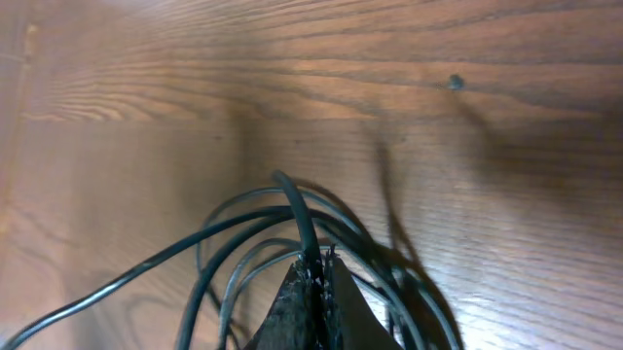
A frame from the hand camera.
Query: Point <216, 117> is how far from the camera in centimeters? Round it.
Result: around 29 centimetres
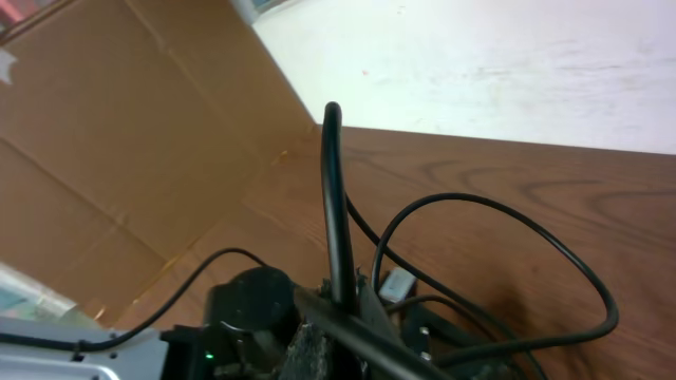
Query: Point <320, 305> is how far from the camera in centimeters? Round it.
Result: around 8 centimetres
